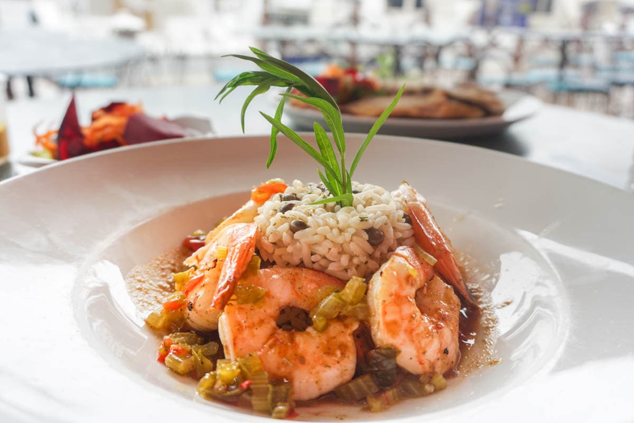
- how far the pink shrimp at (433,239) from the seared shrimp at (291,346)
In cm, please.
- ~9.4cm
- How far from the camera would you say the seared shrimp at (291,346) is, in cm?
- ~33.1cm
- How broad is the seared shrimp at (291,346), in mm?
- ~60mm
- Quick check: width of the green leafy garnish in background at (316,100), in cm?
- ~7.2cm
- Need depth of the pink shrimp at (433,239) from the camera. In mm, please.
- ~382mm
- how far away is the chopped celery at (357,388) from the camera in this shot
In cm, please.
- ~33.2cm
